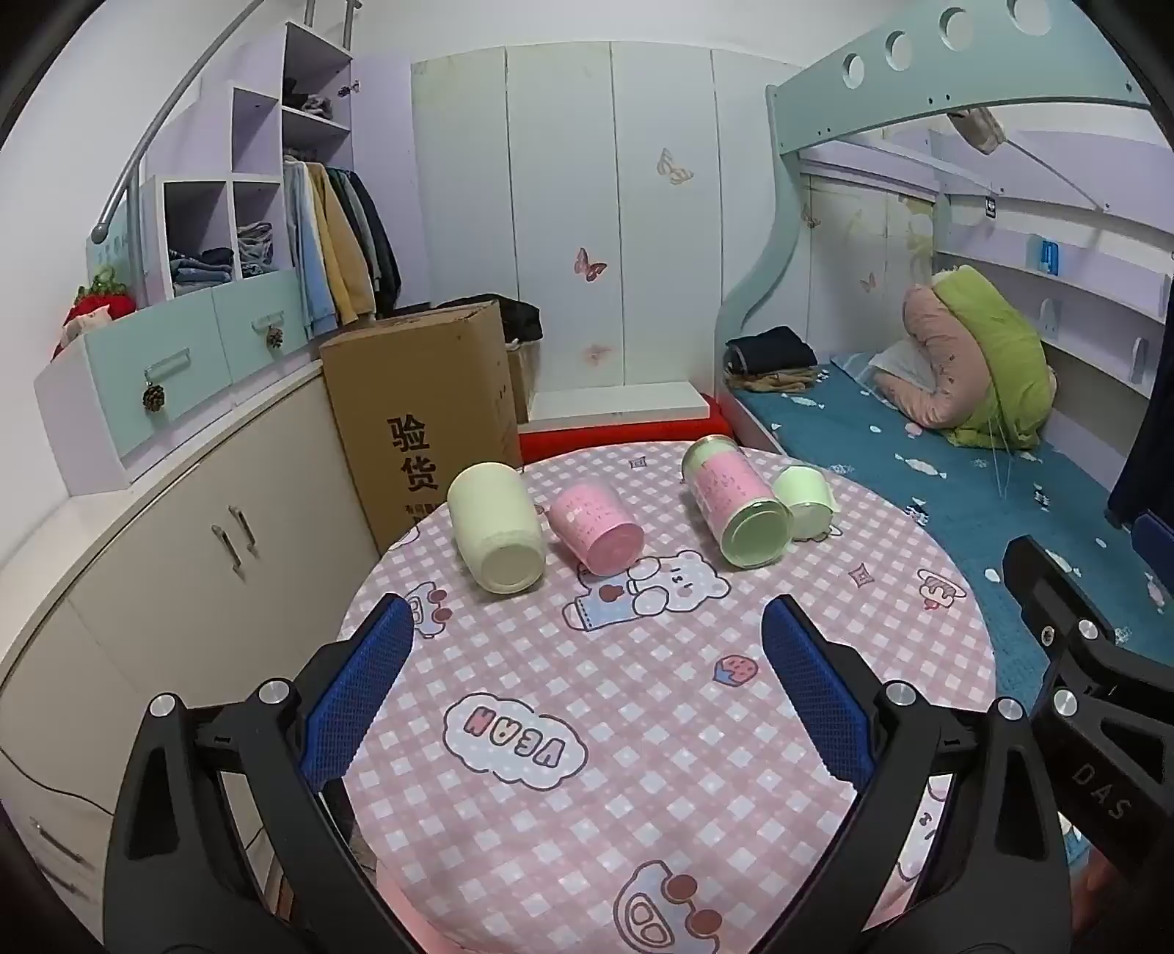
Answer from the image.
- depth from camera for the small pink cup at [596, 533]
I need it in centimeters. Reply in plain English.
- Its depth is about 35.6 cm.
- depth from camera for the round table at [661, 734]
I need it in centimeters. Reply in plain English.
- Its depth is about 24.4 cm.
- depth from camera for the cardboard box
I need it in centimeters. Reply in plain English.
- Its depth is about 107.8 cm.
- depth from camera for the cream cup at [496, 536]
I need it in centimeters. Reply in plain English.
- Its depth is about 33.8 cm.
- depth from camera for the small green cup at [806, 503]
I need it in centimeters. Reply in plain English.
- Its depth is about 37.4 cm.
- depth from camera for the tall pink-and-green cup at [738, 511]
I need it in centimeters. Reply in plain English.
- Its depth is about 34.6 cm.
